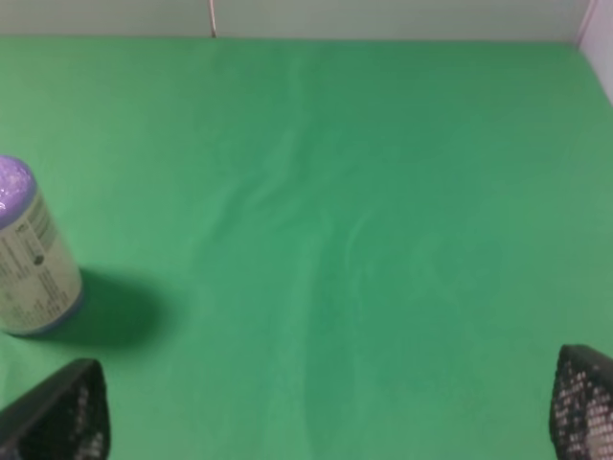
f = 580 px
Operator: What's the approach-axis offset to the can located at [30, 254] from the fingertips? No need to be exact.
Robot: around 0.22 m
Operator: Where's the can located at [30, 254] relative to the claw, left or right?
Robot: left
